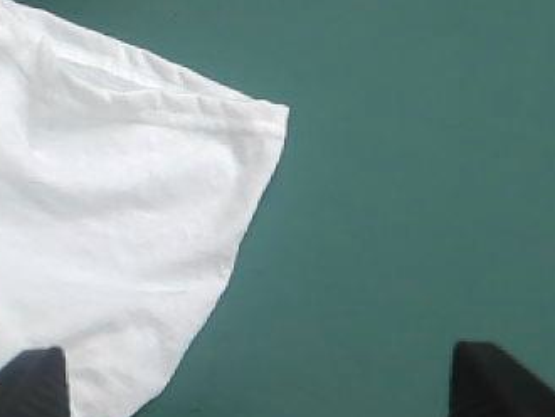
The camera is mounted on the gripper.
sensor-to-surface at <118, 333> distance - 37.3 cm
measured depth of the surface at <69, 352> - 36.5 cm
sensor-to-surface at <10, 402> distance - 9.9 cm
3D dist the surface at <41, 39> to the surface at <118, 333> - 14.9 cm
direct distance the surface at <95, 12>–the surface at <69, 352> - 17.0 cm
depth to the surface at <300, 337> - 39.0 cm
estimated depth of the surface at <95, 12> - 41.5 cm
